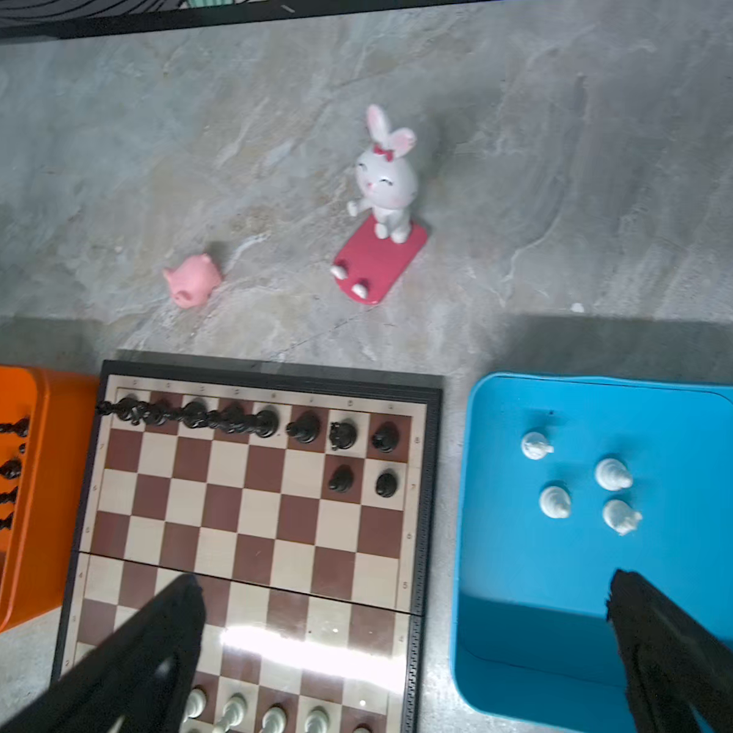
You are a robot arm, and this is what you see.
Which of the pink figurine at 194,278 or the black pawn at 341,482 could be slid left, as the camera sees it, without getting any closer to the other?

The pink figurine

Suppose the image were accidentally flipped top-to-bottom. On which side of centre would the blue tray at 711,446 then be, right or left?

Right

Which way, left or right, is the correct direction to pan the camera to centre the blue tray at 711,446?

Right

Would shifting the gripper slightly leftward, as seen by the camera, bring it nearer to the pink figurine at 194,278?

Yes

